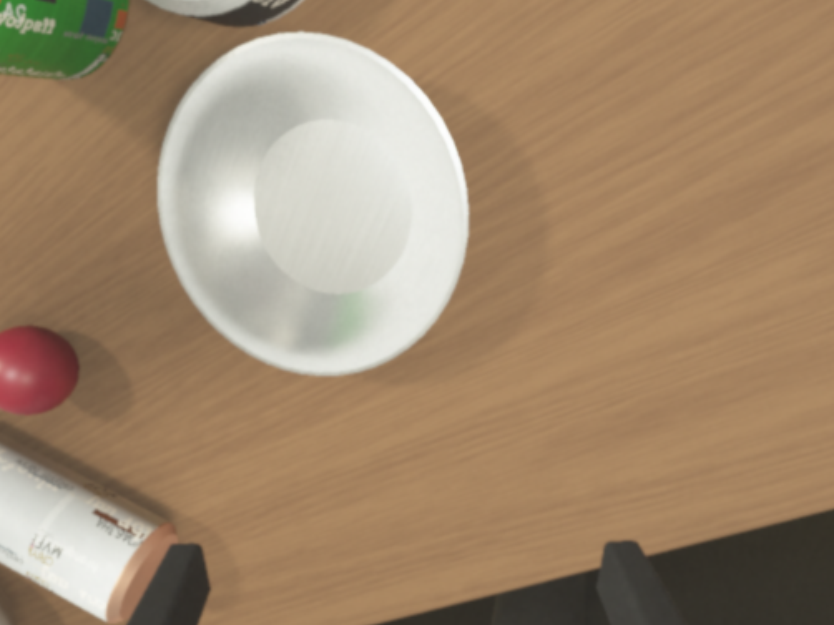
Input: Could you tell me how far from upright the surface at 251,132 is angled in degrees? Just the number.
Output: 49
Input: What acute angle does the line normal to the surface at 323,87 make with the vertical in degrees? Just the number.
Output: 43
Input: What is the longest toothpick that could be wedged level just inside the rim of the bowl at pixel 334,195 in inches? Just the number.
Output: 4.5
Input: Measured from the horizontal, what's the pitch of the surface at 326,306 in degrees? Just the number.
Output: 39
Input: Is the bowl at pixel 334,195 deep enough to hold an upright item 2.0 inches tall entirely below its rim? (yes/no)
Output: No.
